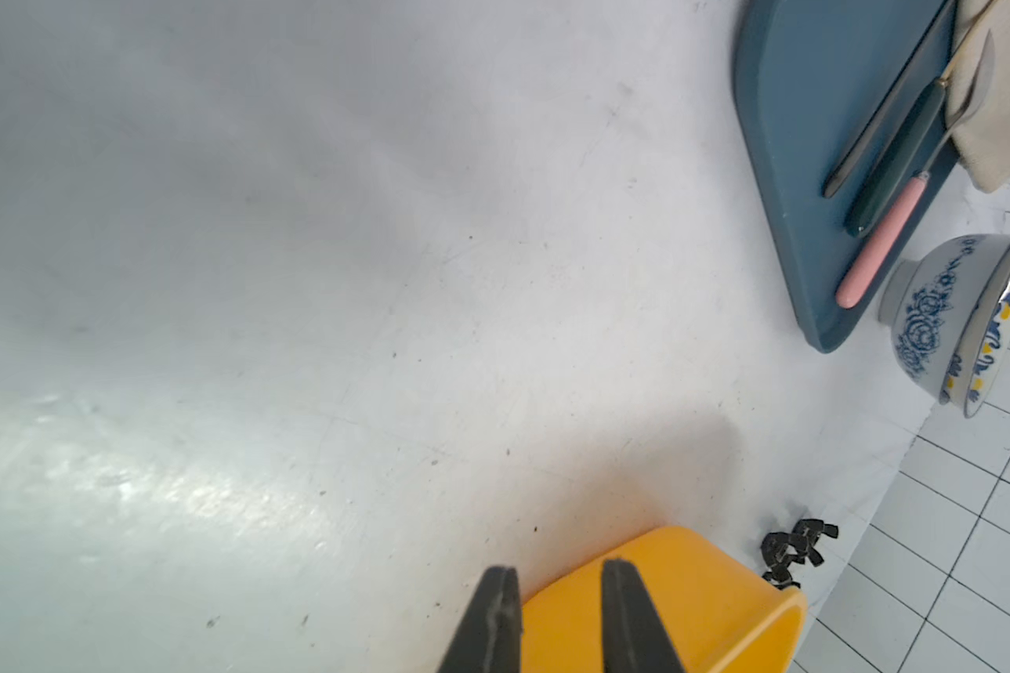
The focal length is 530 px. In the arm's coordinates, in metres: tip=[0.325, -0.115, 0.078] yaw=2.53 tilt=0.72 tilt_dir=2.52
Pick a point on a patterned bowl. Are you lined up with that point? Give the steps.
Patterned bowl: at (953, 319)
Where the gripper would land if it went straight down: (379, 403)
Error right in the picture ≈ 0.336 m
Error up in the picture ≈ -0.080 m (measured parallel to the ground, though from here the point appears above the landing spot)
Picture right, in the arm's axes = (cos(yaw), sin(yaw)) = (cos(2.53), sin(2.53)) = (-0.819, 0.574)
Picture up, in the arm's axes = (-sin(yaw), cos(yaw)) = (-0.574, -0.819)
Move = error right * picture right + error up * picture up = 0.336 * (-0.819, 0.574) + (-0.080) * (-0.574, -0.819) = (-0.229, 0.258) m
Goal = tip + move = (0.325, -0.115) + (-0.229, 0.258) = (0.096, 0.143) m
Length of the move = sqrt((-0.229)^2 + 0.258^2) = 0.345 m
Lined up (within 0.02 m)? 0.345 >= 0.02, so no
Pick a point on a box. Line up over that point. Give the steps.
Box: at (706, 620)
Where the gripper would land if it went straight down: (379, 403)
Error right in the picture ≈ 0.091 m
Error up in the picture ≈ -0.114 m
Picture right, in the arm's axes = (cos(yaw), sin(yaw)) = (cos(2.53), sin(2.53)) = (-0.819, 0.574)
Picture up, in the arm's axes = (-sin(yaw), cos(yaw)) = (-0.574, -0.819)
Move = error right * picture right + error up * picture up = 0.091 * (-0.819, 0.574) + (-0.114) * (-0.574, -0.819) = (-0.009, 0.146) m
Goal = tip + move = (0.325, -0.115) + (-0.009, 0.146) = (0.316, 0.031) m
Length of the move = sqrt((-0.009)^2 + 0.146^2) = 0.146 m
Lined up to begin with (within 0.02 m)? 0.146 >= 0.02, so no
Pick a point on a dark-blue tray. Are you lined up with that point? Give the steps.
Dark-blue tray: at (818, 81)
Where the gripper would land if it went straight down: (379, 403)
Error right in the picture ≈ 0.195 m
Error up in the picture ≈ 0.058 m
Picture right, in the arm's axes = (cos(yaw), sin(yaw)) = (cos(2.53), sin(2.53)) = (-0.819, 0.574)
Picture up, in the arm's axes = (-sin(yaw), cos(yaw)) = (-0.574, -0.819)
Move = error right * picture right + error up * picture up = 0.195 * (-0.819, 0.574) + 0.058 * (-0.574, -0.819) = (-0.193, 0.064) m
Goal = tip + move = (0.325, -0.115) + (-0.193, 0.064) = (0.132, -0.051) m
Length of the move = sqrt((-0.193)^2 + 0.064^2) = 0.203 m
Lined up (within 0.02 m)? 0.203 >= 0.02, so no
